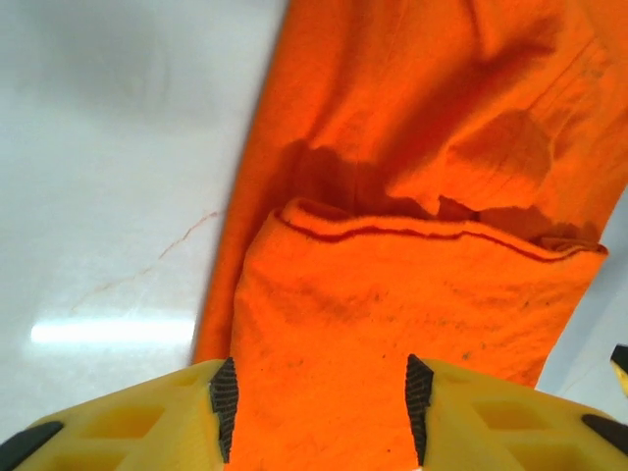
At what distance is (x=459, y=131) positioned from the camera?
6.79 inches

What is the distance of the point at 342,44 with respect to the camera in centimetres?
14.2

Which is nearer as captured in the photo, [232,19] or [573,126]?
[232,19]

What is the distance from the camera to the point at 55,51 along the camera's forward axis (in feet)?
0.359

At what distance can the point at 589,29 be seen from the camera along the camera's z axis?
19.0 cm

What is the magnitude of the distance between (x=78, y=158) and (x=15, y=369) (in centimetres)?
8.4

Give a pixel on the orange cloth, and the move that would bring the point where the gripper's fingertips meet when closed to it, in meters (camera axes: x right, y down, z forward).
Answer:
(412, 294), offset (0.053, -0.002, 0.121)

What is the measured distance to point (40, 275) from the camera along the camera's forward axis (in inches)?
5.17

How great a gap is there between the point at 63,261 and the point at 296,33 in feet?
0.373

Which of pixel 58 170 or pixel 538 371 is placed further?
pixel 538 371

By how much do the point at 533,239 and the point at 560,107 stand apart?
3.15 inches

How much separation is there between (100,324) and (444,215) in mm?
164

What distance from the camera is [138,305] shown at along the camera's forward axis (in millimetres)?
152

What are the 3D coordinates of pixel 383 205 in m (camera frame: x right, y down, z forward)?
(0.031, -0.013, 0.177)

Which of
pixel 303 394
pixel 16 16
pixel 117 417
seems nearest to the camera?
pixel 117 417

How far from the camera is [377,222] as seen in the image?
0.168 metres

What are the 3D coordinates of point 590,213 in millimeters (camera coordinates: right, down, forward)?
(188, -15, 260)

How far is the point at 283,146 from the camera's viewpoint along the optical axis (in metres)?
0.149
